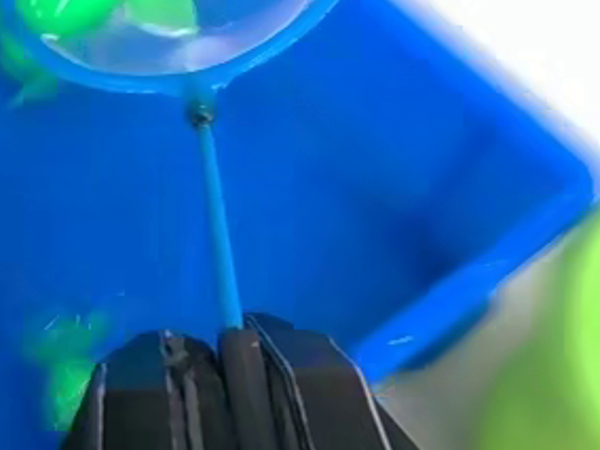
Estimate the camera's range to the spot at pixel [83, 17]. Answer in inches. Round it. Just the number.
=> 7
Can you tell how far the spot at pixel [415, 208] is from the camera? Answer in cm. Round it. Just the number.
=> 28
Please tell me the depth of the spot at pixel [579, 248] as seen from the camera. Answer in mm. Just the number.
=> 200
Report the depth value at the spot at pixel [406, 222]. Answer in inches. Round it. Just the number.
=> 11
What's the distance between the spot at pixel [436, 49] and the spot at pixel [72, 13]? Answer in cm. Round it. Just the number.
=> 11
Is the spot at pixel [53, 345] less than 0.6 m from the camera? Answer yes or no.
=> yes
